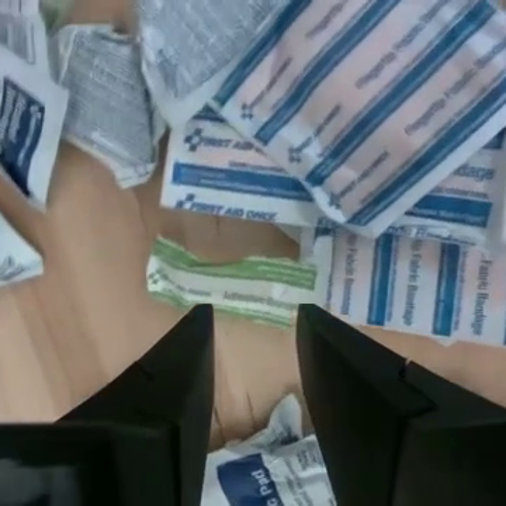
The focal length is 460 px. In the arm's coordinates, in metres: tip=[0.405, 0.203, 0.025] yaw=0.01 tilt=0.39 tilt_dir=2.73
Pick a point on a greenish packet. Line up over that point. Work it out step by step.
Greenish packet: at (228, 279)
Where the gripper would land: (287, 303)
Error right in the image ≈ -0.018 m
Error up in the image ≈ 0.005 m
Image right, in the arm's axes = (cos(yaw), sin(yaw)) = (cos(0.01), sin(0.01)) = (1.000, 0.010)
Image up, in the arm's axes = (-sin(yaw), cos(yaw)) = (-0.010, 1.000)
Move = error right × image right + error up × image up = -0.018 × (1.000, 0.010) + 0.005 × (-0.010, 1.000) = (-0.018, 0.005) m
New position = tip + move = (0.405, 0.203) + (-0.018, 0.005) = (0.387, 0.208) m
Distance to move = √((-0.018)² + 0.005²) = 0.019 m
Lined up already (within 0.02 m)? 0.019 < 0.02, so yes
